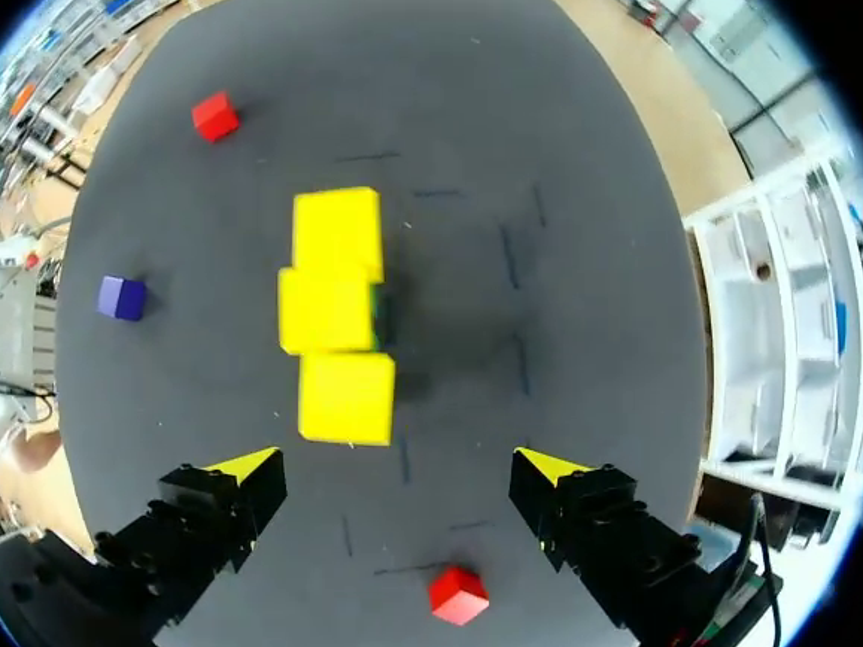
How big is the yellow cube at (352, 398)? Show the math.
True span: about 3.2 cm
Edge pixels: (300, 396), (392, 400)
Apparent span = sqrt((392 - 300)^2 + (400 - 396)^2) = 92 px
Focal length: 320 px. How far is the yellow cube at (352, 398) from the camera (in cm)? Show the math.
Distance from the camera = focal length * true span / apparent span = 320 * 3.2 / 92 = 11.1 cm
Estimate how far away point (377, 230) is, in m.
0.11
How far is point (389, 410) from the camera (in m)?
0.11
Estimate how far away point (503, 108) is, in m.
0.21
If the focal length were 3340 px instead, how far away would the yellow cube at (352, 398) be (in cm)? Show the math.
Distance from the camera = focal length * true span / apparent span = 3340 * 3.2 / 92 = 116.2 cm
